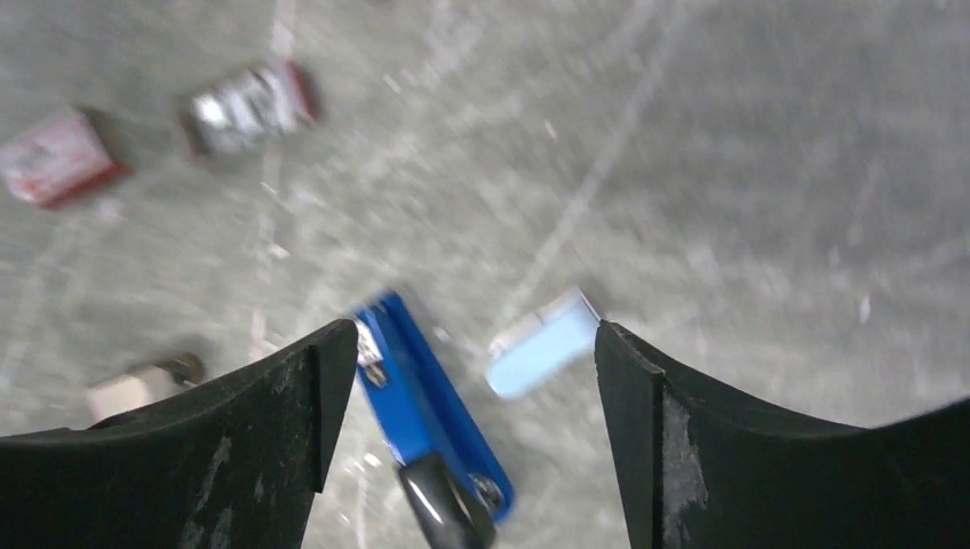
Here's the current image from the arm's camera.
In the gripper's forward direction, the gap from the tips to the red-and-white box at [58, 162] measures 16.3 cm.
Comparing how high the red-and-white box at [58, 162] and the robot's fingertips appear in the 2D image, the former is higher.
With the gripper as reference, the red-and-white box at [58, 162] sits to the left.
